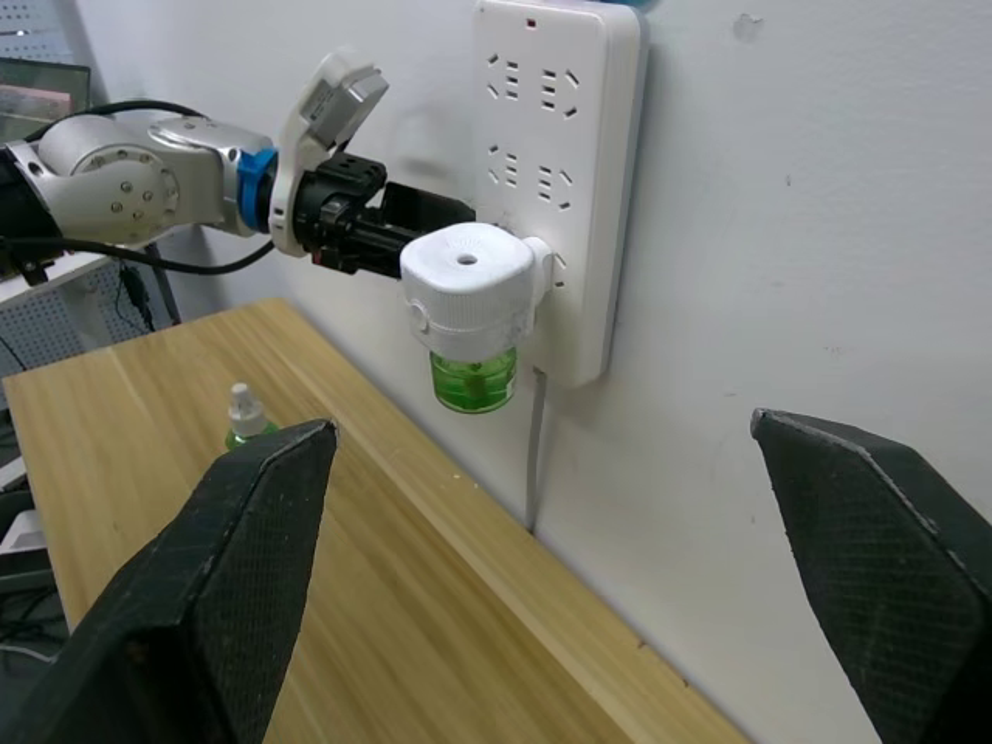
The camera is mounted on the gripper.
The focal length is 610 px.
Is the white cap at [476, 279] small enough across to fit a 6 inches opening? yes
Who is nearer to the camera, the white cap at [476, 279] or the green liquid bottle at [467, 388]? white cap
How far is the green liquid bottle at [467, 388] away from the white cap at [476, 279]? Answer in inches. 2.5
